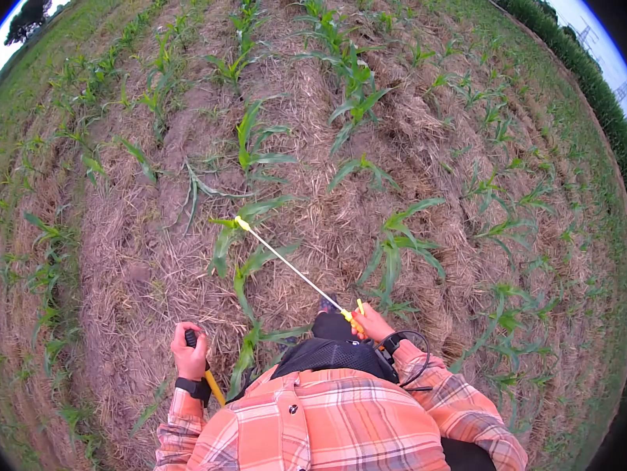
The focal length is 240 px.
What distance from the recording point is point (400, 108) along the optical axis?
1439mm

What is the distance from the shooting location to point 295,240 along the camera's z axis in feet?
4.235

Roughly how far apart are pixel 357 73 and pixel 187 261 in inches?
55.75

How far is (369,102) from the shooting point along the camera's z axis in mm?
1104

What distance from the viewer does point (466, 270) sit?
51.45 inches

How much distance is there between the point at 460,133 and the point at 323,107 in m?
1.177

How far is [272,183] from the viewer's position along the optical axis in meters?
1.266

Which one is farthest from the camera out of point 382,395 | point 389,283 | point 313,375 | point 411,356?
point 389,283

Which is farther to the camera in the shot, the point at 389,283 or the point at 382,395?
the point at 389,283

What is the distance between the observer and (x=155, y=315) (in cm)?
104.5

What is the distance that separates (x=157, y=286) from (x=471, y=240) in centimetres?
198.0

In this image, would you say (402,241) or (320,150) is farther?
(320,150)

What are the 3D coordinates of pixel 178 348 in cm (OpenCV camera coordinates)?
(-24.1, 20.4, 35.1)

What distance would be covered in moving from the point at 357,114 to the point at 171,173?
1109 mm

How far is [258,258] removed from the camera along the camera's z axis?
98.8cm

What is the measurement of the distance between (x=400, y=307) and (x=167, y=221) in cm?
133.1

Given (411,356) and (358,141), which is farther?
(358,141)

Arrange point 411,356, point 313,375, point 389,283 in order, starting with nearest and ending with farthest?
point 313,375, point 411,356, point 389,283

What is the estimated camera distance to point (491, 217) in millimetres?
1489

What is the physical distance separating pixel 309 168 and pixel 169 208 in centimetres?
86.0

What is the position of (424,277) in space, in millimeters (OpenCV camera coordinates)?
(632, 232, 1255)

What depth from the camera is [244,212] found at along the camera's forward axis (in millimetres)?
913

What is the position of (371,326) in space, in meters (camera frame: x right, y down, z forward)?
(0.131, 0.201, 0.499)
